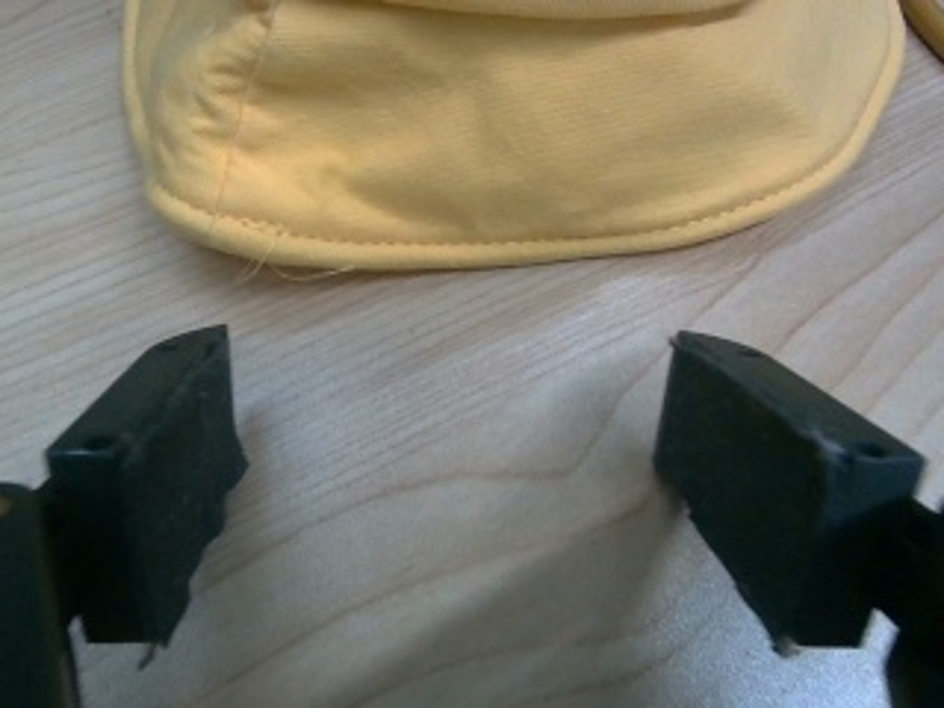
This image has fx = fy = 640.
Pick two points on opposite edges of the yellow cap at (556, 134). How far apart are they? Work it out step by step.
Actual span ≈ 14.6 cm
Edges: (134, 134), (868, 134)
Span in the image = 868 − 134 = 734 px
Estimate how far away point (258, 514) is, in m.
0.102
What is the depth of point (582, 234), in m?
0.118
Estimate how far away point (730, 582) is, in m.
0.097
